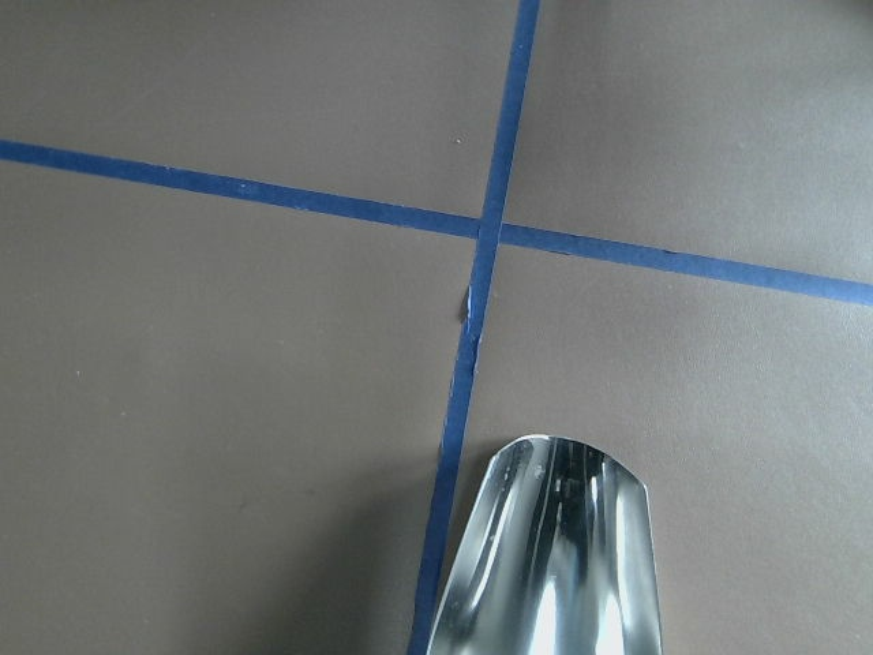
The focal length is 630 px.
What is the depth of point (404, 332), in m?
0.31
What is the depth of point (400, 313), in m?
0.31
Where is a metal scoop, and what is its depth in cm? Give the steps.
Position in the image: (553, 572)
Endpoints: (460, 545), (651, 545)
Apparent span = 651 − 460 = 191 px
Physical span ≈ 8.7 cm
Depth = focal length × physical span / apparent span = 630 × 8.7 / 191 = 28.7 cm
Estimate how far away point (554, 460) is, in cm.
29.5
